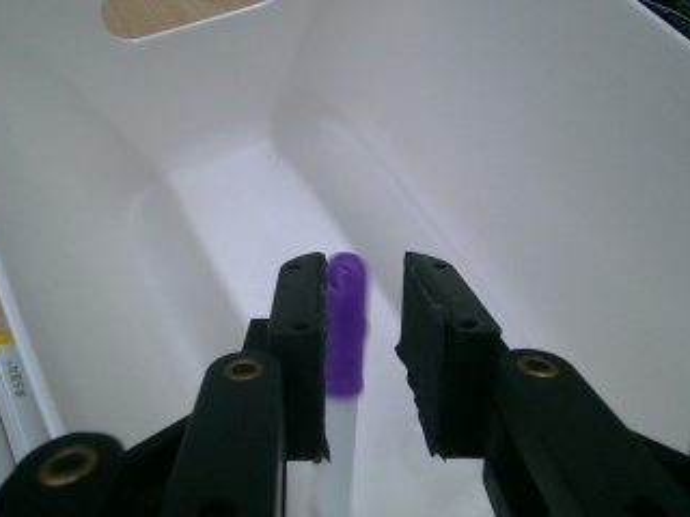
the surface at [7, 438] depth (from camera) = 18.8 cm
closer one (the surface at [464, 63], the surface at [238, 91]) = the surface at [464, 63]
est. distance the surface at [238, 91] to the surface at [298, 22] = 4.6 cm
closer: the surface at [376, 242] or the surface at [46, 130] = the surface at [46, 130]
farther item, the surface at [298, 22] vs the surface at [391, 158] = the surface at [391, 158]
